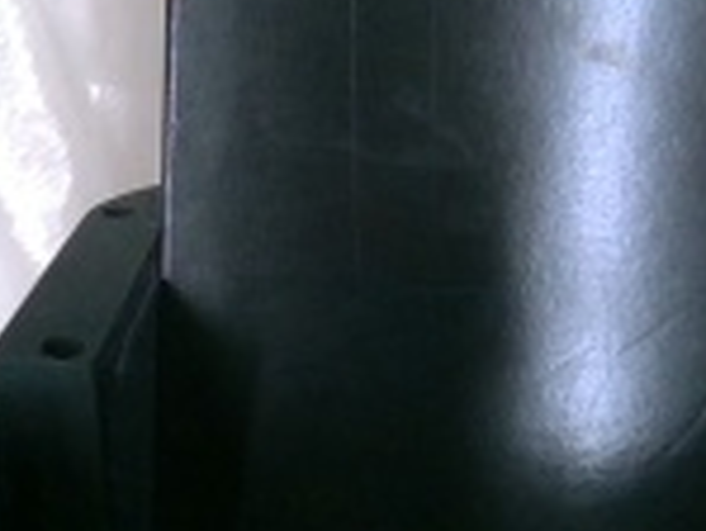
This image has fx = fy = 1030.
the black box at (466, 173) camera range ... 0.088 m
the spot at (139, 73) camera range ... 0.204 m
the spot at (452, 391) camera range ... 0.087 m
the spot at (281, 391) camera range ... 0.089 m
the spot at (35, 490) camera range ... 0.079 m
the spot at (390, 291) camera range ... 0.088 m
